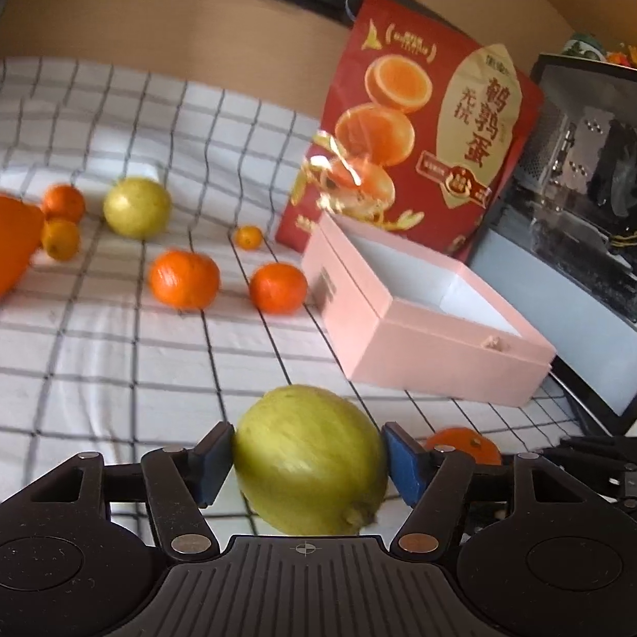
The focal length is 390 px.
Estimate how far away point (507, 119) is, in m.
0.39
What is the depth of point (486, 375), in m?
0.29
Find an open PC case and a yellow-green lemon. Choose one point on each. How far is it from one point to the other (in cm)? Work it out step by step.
Open PC case: pixel (613, 241), depth ≈ 35.4 cm
Yellow-green lemon: pixel (309, 460), depth ≈ 11.4 cm
Difference across the image ≈ 41.6 cm
Depth difference = 35.4 − 11.4 = 24.0 cm
Straight-line distance = √(difference across the image² + depth difference²) = √(41.6² + 24.0²) = 48.0 cm
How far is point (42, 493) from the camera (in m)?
0.07
